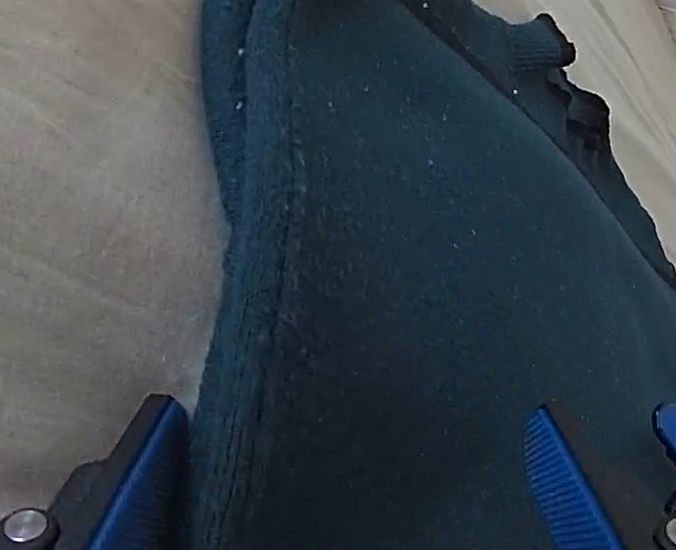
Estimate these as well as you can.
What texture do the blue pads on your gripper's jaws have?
The blue pads are covered in fine parallel ridges.
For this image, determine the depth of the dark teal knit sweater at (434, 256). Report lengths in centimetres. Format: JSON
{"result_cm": 17.1}
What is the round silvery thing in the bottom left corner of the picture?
A metal fastener on your gripper
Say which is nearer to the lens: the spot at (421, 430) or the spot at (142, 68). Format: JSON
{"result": "spot at (142, 68)"}
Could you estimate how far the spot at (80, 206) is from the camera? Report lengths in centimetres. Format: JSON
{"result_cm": 10.0}
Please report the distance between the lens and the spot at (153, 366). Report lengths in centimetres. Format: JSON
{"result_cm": 10.8}
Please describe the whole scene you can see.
A dark teal garment with ribbed edging lies spread over a wrinkled beige cloth. Small pale specks of lint dot its surface. Your open gripper, with blue pads on black jaws, reaches in from the bottom of the view.
